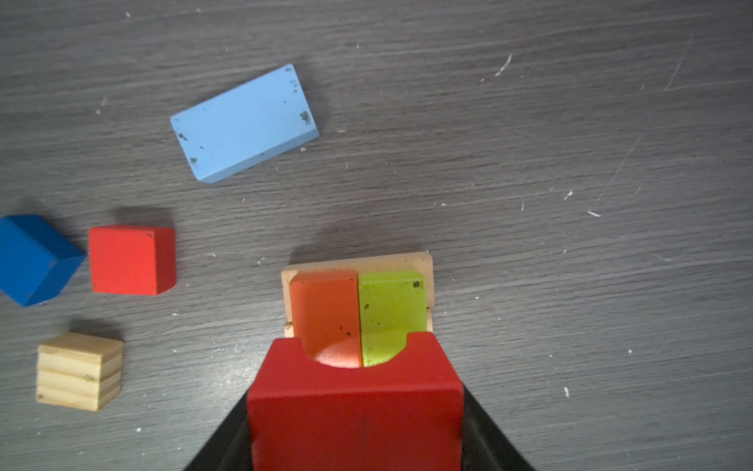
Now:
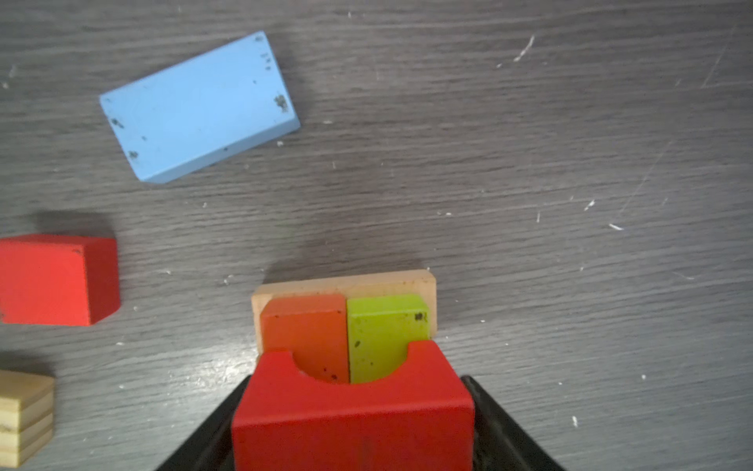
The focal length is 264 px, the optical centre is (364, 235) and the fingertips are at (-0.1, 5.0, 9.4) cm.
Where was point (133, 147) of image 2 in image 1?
[193, 154]
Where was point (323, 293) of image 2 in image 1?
[338, 269]
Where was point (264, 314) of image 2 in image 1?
[290, 287]
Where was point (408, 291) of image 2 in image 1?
[408, 267]
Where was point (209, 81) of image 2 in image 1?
[251, 102]
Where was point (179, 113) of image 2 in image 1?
[228, 128]
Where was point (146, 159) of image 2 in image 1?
[201, 164]
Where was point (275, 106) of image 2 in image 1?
[300, 119]
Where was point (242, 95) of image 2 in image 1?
[275, 112]
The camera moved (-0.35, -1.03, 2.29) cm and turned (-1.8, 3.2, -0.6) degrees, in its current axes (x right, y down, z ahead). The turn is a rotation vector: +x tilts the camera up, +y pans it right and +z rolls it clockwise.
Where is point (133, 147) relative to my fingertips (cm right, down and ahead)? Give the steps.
Same point in image 1: (193, 154)
Lens distortion: small
Without the rotation = (193, 154) rotated by (1.8, -3.2, 0.6) degrees = (170, 139)
Shift in x = 170 − 133 = 37 px
Pixels from centre = 170 − 364 = -194 px
Depth = (focal length × move right − pixels from centre × move ahead) ÷ shift = (264 × (-0.35) − (-194) × 2.29) ÷ 37 = (-92.4 − (-444.26)) ÷ 37 = 351.86 ÷ 37 = 9.5 cm
Right of the camera ≈ -8.3 cm
Down from the camera ≈ -3.0 cm
Offset = (right, down, depth) − fingertips = (-8.3, -3.0, 9.5) − (-0.1, 5.0, 9.4) = (-8.2, -8.0, 0.1) cm
Between the fingers? no
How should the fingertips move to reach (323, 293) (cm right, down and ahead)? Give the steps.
Same point in image 1: (338, 269)
Lens distortion: small
Without the rotation = (338, 269) rotated by (1.8, -3.2, 0.6) degrees = (323, 260)
Shift in y = 260 − 293 = -33 px
Pixels from centre = 260 − 235 = 25 px
Depth = (focal length × move down − pixels from centre × move ahead) ÷ shift = (264 × (-1.03) − 25 × 2.29) ÷ (-33) = (-271.92 − 57.25) ÷ (-33) = -329.17 ÷ (-33) = 10.0 cm
Right of the camera ≈ -1.5 cm
Down from the camera ≈ 2.0 cm
Offset = (right, down, depth) − fingertips = (-1.5, 2.0, 10.0) − (-0.1, 5.0, 9.4) = (-1.4, -3.0, 0.6) cm
Between the fingers? no
